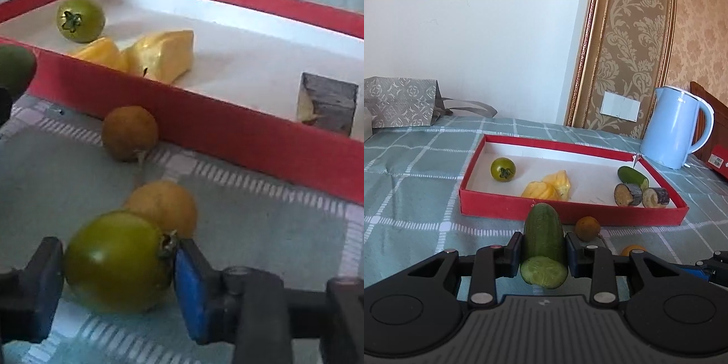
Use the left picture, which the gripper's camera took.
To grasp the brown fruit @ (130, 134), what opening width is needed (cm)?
2.8 cm
